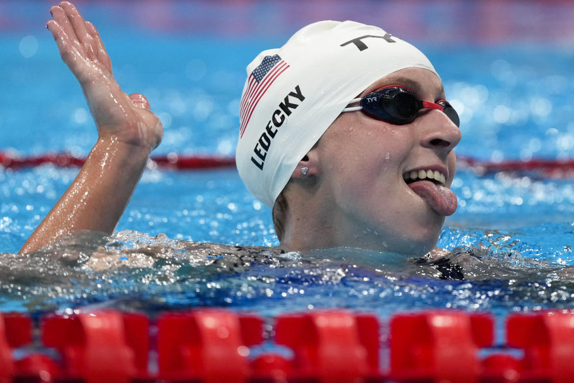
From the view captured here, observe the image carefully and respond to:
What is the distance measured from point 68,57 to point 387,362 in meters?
1.46

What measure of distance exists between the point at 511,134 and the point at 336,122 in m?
5.75

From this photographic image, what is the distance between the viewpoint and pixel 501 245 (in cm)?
600

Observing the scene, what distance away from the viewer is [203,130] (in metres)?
10.4

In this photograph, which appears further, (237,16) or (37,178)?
(237,16)

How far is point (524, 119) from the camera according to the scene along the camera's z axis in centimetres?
1080

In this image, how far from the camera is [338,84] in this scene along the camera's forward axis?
15.6 ft

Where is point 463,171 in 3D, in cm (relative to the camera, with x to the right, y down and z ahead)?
(93, -11, 886)

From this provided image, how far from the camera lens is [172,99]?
460 inches

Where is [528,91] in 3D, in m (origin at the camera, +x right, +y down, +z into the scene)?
(1.73, -0.71, 12.05)

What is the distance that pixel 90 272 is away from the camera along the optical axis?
4.35 m

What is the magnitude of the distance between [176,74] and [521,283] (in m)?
8.97

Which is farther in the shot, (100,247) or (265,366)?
(100,247)

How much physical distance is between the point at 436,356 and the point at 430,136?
3.22 feet

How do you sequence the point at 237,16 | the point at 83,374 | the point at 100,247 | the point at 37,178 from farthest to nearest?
the point at 237,16 > the point at 37,178 > the point at 100,247 > the point at 83,374

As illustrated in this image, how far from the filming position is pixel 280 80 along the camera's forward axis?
193 inches

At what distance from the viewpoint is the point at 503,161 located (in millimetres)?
9300

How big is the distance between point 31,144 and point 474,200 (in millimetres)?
2935

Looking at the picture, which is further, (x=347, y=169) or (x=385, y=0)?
(x=385, y=0)

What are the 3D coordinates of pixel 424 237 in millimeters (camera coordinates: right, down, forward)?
(366, 123, 4498)

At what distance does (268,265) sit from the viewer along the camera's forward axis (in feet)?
15.3

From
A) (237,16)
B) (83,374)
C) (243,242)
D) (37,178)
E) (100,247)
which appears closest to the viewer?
(83,374)

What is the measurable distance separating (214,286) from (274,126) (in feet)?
2.08
